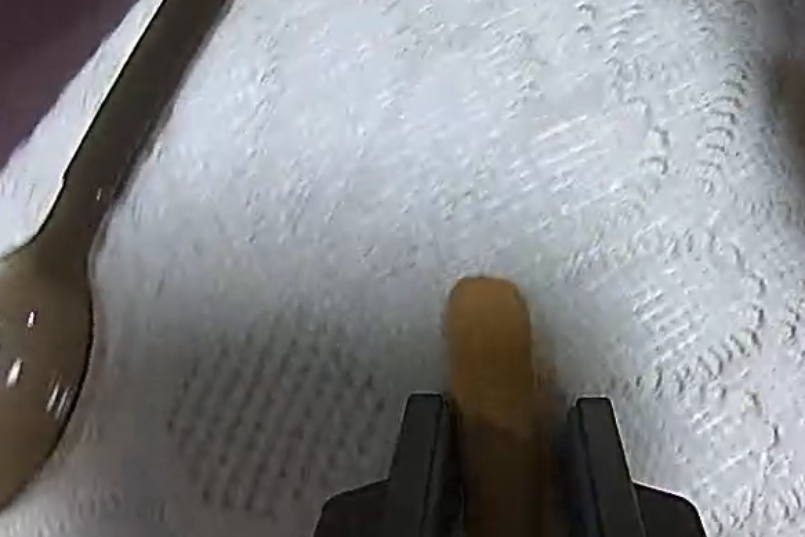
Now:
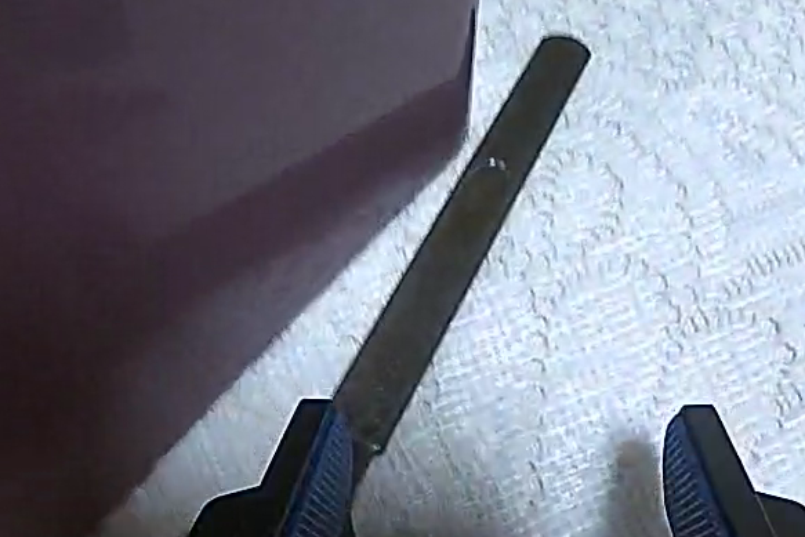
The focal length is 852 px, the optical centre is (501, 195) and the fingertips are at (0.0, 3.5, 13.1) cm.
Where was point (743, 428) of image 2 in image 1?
[484, 149]
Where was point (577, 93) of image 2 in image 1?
out of view
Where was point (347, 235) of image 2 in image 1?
[115, 5]
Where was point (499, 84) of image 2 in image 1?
out of view
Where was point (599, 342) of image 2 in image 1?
[335, 72]
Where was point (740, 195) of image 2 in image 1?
out of view
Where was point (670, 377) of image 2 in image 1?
[407, 99]
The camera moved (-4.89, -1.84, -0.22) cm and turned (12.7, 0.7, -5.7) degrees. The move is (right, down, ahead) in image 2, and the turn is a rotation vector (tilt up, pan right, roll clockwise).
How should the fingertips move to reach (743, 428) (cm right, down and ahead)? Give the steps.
Match in image 1: (484, 149)
Lens distortion: large, but it has little effect on this depth
Corrected for the turn = (484, 149) rotated by (-12.7, -0.7, 5.7) degrees = (468, 337)
Disparity in x = 468 - 743 = -275 px
Pixels from centre = 468 - 501 = -33 px
Depth = (focal length * move right - pixels from centre * move ahead) / disparity = (852 * (-4.89) - (-33) * (-0.22)) / (-275) = (-4166.28 - 7.26) / (-275) = -4173.54 / (-275) = 15.2 cm
Right of the camera ~ 4.6 cm
Down from the camera ~ 4.4 cm
From the fingertips = (right, down, depth) - fingertips = (4.6, 4.4, 15.2) - (0.0, 3.5, 13.1) = (4.6, 0.9, 2.1) cm
Would the fingertips close on that exact spot? no
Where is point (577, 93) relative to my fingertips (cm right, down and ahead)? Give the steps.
Match in image 1: out of view, so can't triangulate
Depth by eye ~ 18.6 cm
Right of the camera = (x - centre x) * depth / focal length = (577 - 501) * 18.6 / 852 = 1.7 cm
Down from the camera = (y - centre y) * depth / focal length = (93 - 195) * 18.6 / 852 = -2.2 cm
From the fingertips = (right, down, depth) - fingertips = (1.7, -2.2, 18.6) - (0.0, 3.5, 13.1) = (1.7, -5.7, 5.5) cm
Would the fingertips close on that exact spot? no
